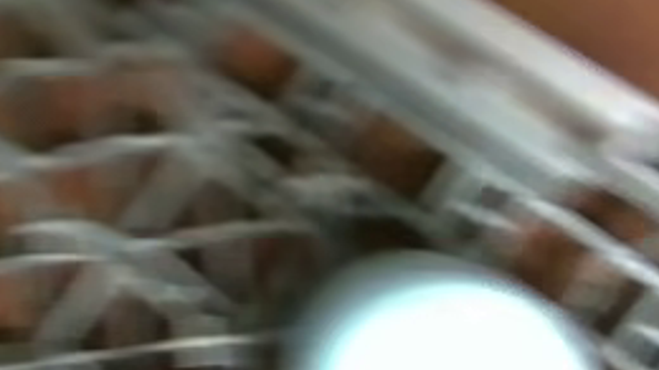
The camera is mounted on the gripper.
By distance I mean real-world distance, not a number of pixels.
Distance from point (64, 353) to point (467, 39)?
6.9 in
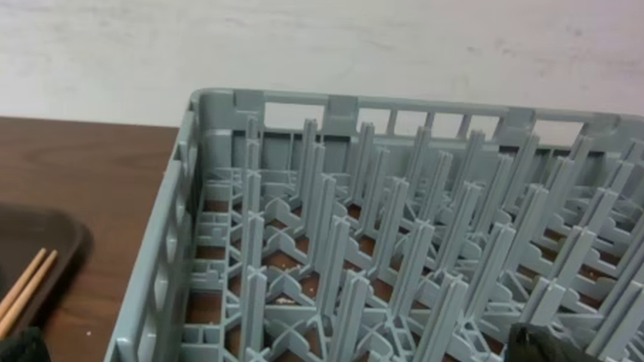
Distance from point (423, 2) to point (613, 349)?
15.8 in
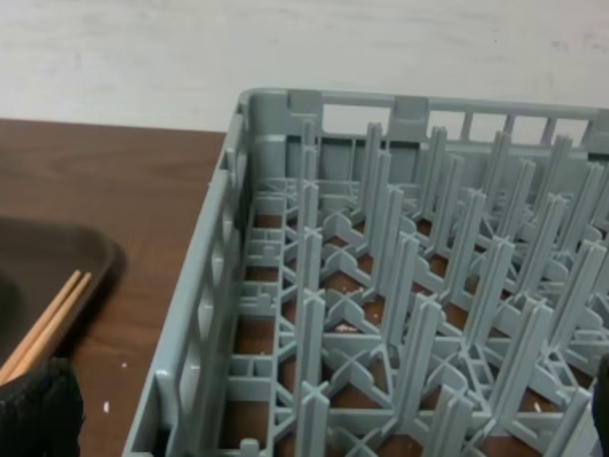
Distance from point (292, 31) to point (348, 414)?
16.2 in
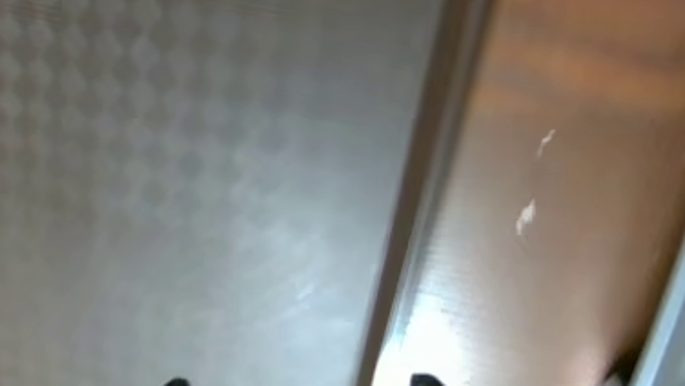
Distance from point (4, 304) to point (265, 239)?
6.5 in
